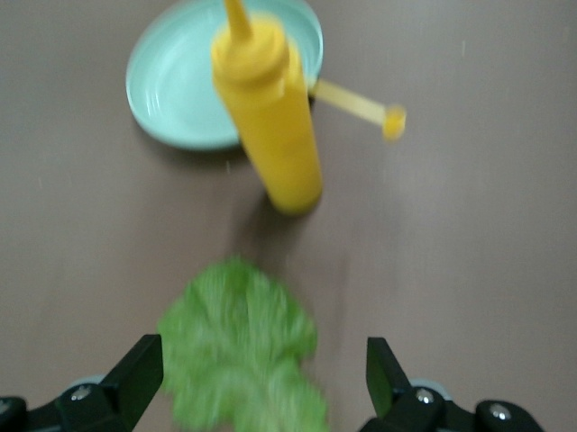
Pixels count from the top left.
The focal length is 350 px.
### Where is the mint-green plate @ (173,99) left-right relative to the gripper fingers, and how far (mm)? Use signs: + is right.
-106

### What's the lateral misalignment of the yellow squeeze bottle @ (257,69) relative to the jaws (mm)? Positive means right.
-4

### Should the arm shift up or down, in the image from its camera, to be aimed at the yellow squeeze bottle @ (257,69)?
up

### fingertips to the mint-green plate @ (173,99), forward component along the gripper's pointing direction only (mm)?
209

### Along the approach axis only, how far from the fingertips to the yellow squeeze bottle @ (257,69) (mm)?
10

### Teleop question: on the wrist feed, do I drive up or down to aim at the mint-green plate @ (173,99)?
up

